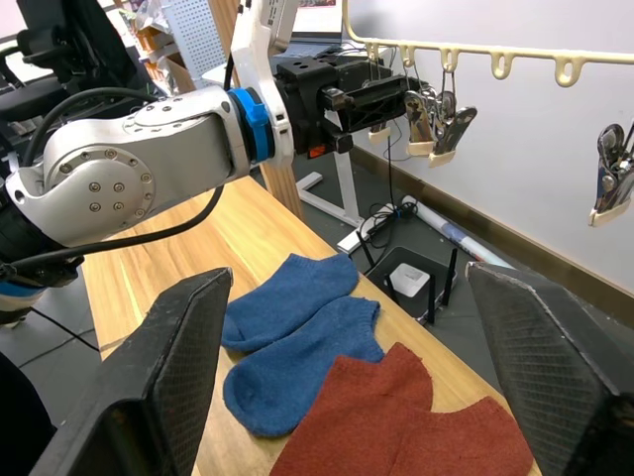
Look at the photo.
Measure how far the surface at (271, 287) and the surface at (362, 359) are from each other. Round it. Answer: 14 cm
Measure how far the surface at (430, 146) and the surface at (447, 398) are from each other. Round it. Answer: 21 cm
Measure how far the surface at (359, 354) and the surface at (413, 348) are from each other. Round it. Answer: 5 cm
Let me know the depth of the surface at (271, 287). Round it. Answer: 46 cm
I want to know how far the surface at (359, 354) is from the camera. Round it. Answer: 37 cm
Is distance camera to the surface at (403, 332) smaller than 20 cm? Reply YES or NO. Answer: NO
